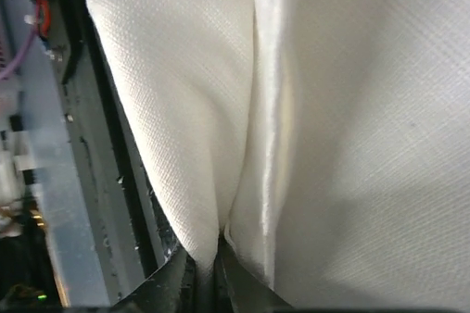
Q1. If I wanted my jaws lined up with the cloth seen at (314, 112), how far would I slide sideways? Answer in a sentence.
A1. It's 1.2 inches right.

